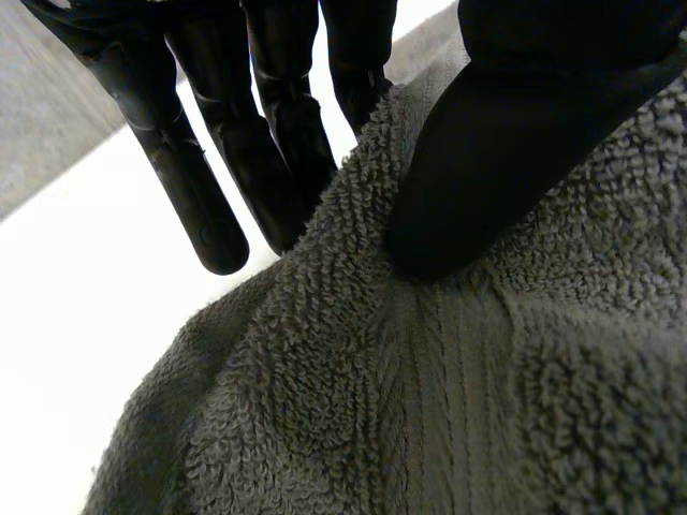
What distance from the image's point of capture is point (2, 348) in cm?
30.1

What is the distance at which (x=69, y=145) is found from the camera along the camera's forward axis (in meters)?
0.53

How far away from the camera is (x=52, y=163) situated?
52.0cm

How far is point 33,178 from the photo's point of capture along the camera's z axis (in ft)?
1.68

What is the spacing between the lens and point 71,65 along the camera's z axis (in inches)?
20.18

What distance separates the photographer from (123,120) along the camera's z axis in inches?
22.32

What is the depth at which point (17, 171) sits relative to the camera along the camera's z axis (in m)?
0.50

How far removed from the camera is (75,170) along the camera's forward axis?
0.50m

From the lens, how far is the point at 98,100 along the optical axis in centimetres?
54.0
